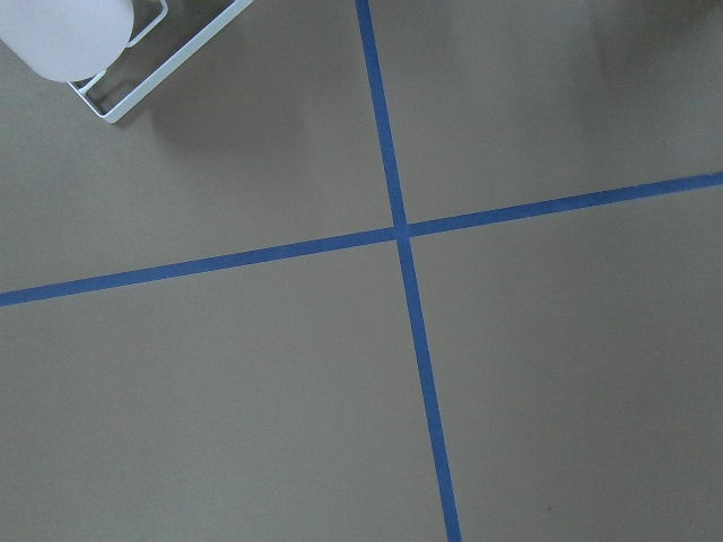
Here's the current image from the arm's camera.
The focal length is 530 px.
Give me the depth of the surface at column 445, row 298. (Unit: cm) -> It's roughly 39.0 centimeters from the lens.
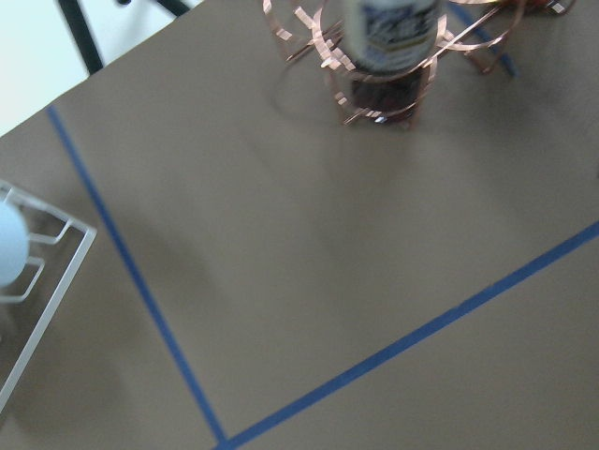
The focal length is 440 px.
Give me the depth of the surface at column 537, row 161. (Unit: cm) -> It's roughly 36.8 centimeters from the lens.
